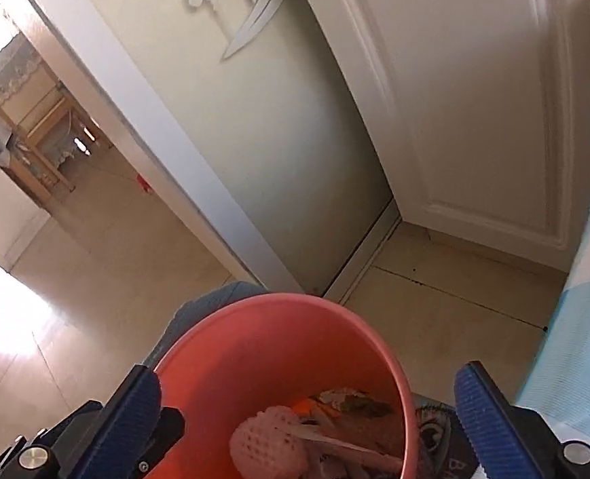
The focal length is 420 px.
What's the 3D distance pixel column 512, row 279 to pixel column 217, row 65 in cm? around 66.0 centimeters
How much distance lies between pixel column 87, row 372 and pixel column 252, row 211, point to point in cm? around 91.2 centimeters
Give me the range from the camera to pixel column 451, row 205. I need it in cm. around 69.7 centimeters
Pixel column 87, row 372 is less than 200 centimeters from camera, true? yes
